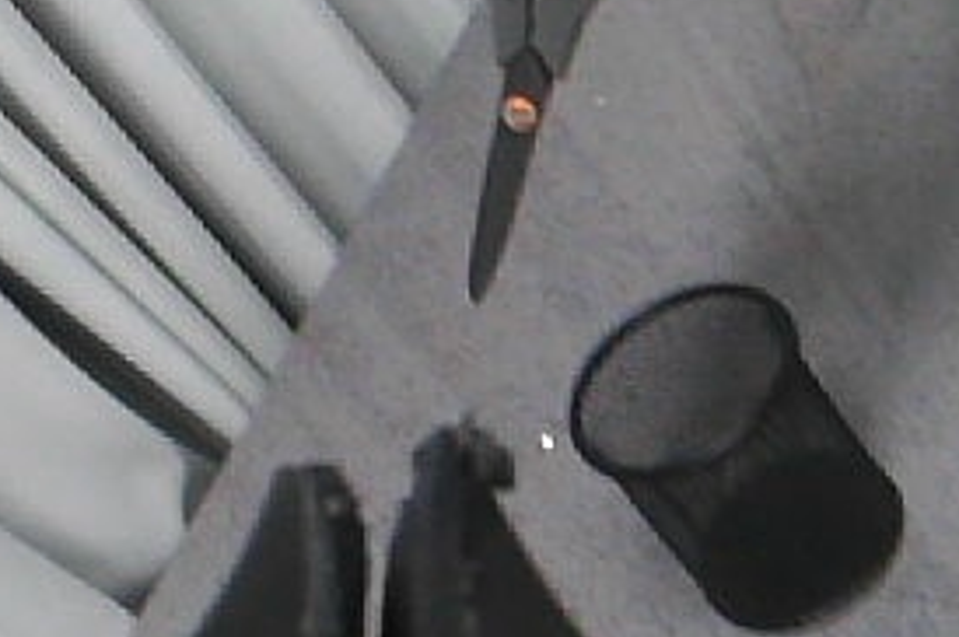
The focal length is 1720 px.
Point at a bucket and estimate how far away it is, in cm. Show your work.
Pixel: (743, 456)
Edge pixels: (628, 322), (866, 588)
Size in the image = sqrt((866 - 628)^2 + (588 - 322)^2) = 357 px
Actual size: about 12.5 cm
Depth = focal length * actual size / size in the image = 1720 * 12.5 / 357 = 60.2 cm
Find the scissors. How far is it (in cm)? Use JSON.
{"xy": [512, 103], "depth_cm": 55.2}
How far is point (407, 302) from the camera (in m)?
0.930
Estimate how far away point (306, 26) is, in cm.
104.6
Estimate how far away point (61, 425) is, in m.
0.882
